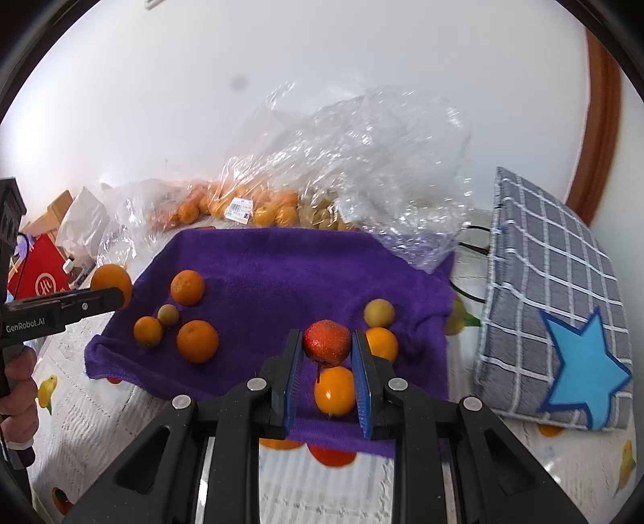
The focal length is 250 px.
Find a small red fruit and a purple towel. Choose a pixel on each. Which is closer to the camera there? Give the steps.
Small red fruit: pixel (327, 341), depth ≈ 10.9 cm
Purple towel: pixel (273, 281), depth ≈ 27.2 cm
Compare the depths: 10.9 < 27.2
Closer to the camera: small red fruit
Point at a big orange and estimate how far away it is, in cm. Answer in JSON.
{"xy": [186, 288], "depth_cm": 23.7}
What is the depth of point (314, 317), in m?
0.232
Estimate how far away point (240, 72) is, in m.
0.298
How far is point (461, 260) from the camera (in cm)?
28.1
